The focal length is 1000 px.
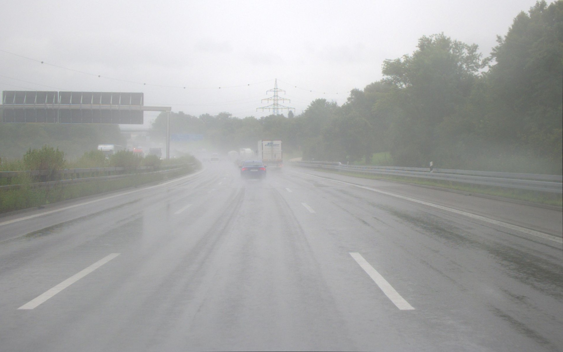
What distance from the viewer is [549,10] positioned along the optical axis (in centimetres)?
7858

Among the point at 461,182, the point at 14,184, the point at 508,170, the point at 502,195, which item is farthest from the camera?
the point at 508,170

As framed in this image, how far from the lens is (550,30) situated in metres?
76.2

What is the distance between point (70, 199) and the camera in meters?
36.1

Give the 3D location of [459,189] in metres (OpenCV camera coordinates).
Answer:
(7.91, 0.72, 44.04)

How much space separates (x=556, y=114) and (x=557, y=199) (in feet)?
122

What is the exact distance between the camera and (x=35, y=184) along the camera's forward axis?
3154cm

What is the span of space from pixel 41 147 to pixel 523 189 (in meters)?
17.4

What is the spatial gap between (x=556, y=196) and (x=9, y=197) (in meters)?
16.7

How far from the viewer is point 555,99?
74.6m

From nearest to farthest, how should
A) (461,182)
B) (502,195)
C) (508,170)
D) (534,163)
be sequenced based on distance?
(502,195), (461,182), (534,163), (508,170)

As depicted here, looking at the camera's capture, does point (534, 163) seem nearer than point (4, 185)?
No

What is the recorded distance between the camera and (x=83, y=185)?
3959cm

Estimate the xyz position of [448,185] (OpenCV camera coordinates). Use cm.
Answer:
(794, 62, 4722)

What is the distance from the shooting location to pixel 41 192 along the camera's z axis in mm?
31692

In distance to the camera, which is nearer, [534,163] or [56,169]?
[56,169]

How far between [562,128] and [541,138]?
3.81 metres

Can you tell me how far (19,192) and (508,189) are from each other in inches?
748

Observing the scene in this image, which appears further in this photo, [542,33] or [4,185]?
[542,33]

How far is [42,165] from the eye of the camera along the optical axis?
36.5 m

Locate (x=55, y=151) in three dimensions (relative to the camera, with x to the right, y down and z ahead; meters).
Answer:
(-8.11, -0.75, 36.39)

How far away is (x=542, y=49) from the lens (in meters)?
72.7

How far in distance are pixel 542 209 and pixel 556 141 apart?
36352 millimetres
